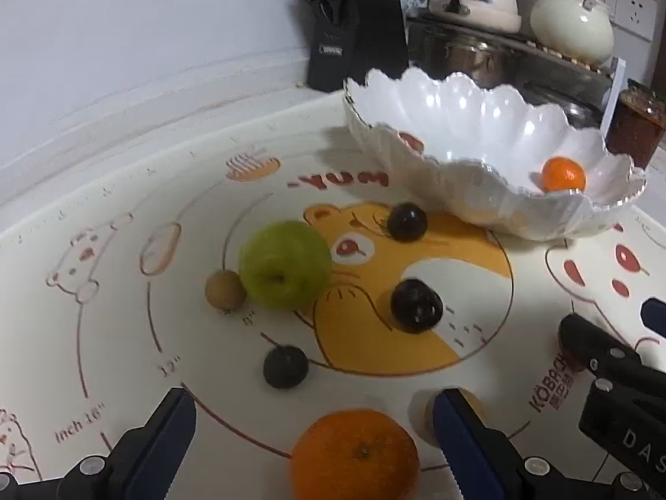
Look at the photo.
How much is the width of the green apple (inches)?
1.8 inches
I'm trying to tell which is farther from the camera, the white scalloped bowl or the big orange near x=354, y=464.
the white scalloped bowl
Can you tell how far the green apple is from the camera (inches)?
6.9 inches
